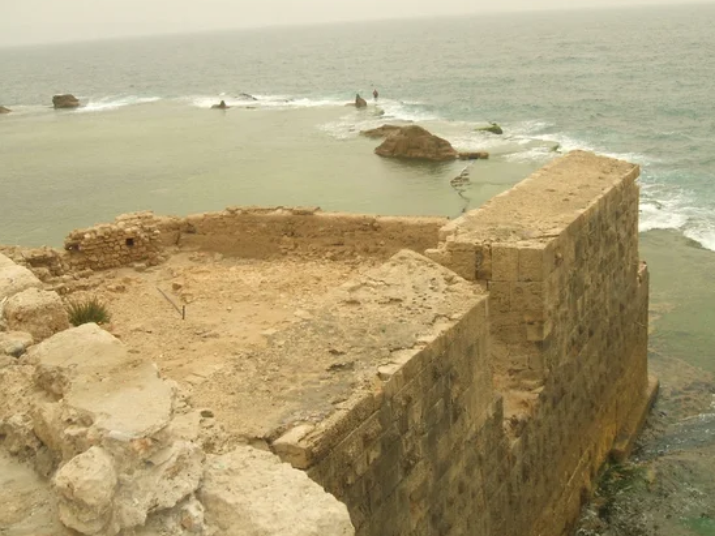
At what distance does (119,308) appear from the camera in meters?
9.88

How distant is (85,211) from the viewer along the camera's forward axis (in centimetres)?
2763

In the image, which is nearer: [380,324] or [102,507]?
[102,507]

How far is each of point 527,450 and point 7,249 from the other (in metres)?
7.22

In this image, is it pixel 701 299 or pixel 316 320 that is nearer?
pixel 316 320

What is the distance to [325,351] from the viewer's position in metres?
5.31

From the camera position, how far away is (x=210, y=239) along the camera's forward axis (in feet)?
39.0

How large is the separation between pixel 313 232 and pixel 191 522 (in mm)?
8164

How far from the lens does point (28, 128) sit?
53686 mm

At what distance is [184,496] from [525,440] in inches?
178

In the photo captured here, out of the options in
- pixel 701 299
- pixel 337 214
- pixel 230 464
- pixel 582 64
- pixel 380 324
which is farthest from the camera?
pixel 582 64

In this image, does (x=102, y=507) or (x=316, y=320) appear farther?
(x=316, y=320)

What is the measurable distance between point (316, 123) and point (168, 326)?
40220 millimetres

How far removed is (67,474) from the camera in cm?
324

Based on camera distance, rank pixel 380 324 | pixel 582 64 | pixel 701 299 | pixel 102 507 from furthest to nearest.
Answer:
pixel 582 64 > pixel 701 299 > pixel 380 324 > pixel 102 507

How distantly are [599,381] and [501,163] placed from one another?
80.8ft

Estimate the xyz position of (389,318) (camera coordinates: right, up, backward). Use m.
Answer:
(0.22, -0.34, -5.73)

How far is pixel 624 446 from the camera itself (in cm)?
1054

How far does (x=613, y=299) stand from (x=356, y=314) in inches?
189

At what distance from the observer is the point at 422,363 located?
17.3 ft

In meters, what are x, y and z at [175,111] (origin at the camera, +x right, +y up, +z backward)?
(-12.80, 11.02, -59.74)

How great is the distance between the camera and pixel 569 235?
309 inches

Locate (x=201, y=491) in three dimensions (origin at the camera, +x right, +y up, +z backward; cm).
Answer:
(-64, -92, -351)
